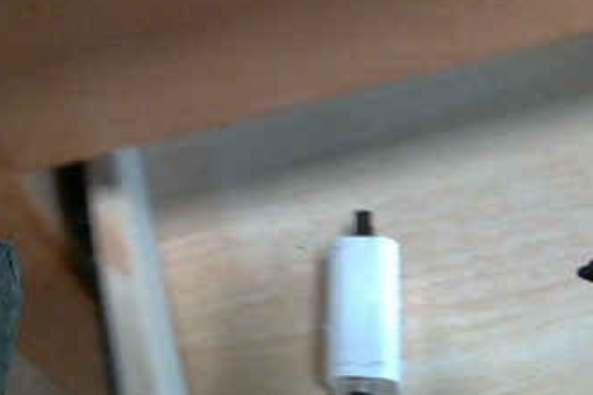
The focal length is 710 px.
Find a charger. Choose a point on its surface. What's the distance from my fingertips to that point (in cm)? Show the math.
Where the fingertips would meet: pixel (297, 278), depth: about 10.2 cm
Charger: pixel (365, 313), depth: about 23.2 cm
Forward = object depth - fingertip depth = 23.2 - 10.2 = 13.0 cm
Right of the fingertips: about 3.4 cm
Down from the fingertips: about 3.9 cm
Total distance = sqrt(forward^2 + right^2 + down^2) = sqrt(13.0^2 + 3.4^2 + 3.9^2) = 14.0 cm
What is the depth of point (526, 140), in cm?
29.9
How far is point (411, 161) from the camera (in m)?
0.293
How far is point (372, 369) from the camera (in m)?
0.221
